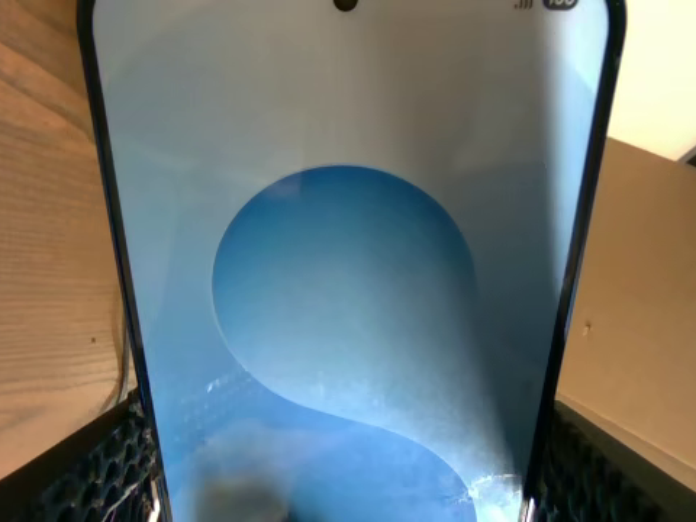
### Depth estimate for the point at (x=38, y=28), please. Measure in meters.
0.207 m.

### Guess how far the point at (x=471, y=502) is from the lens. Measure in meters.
0.094 m.

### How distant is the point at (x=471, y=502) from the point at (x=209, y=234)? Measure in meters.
0.073 m.

